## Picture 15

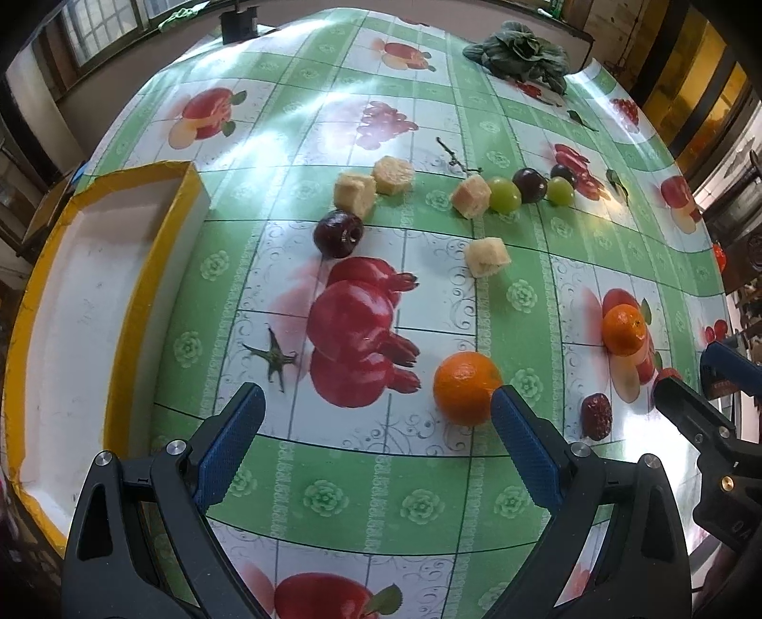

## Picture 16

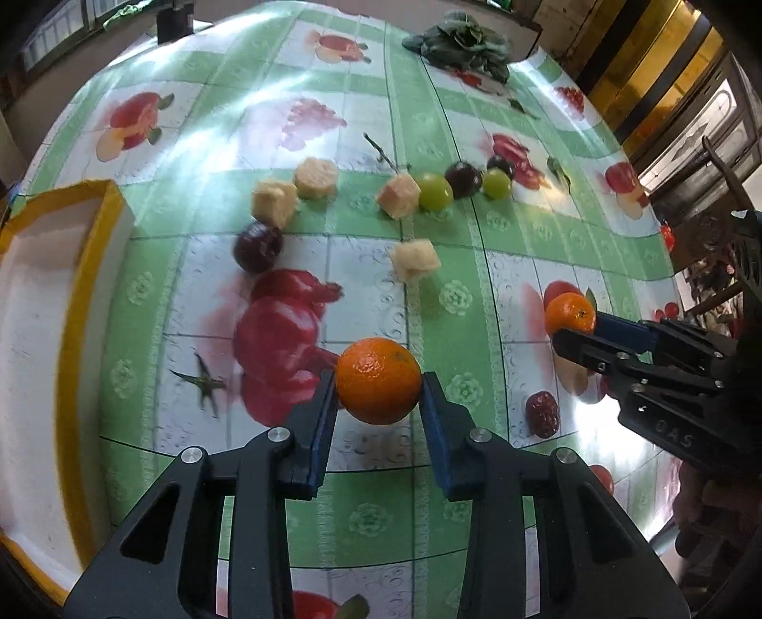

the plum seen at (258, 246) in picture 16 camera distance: 0.144 m.
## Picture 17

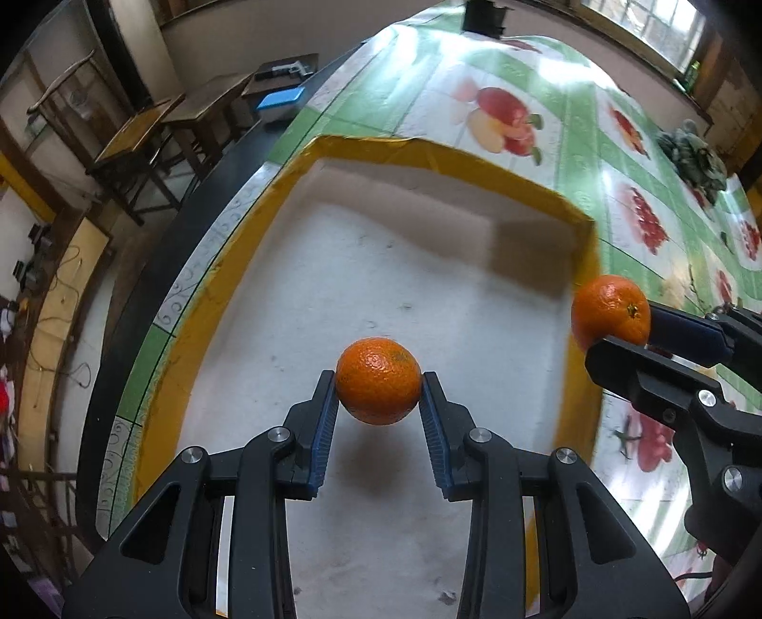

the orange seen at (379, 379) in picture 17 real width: 0.033 m.
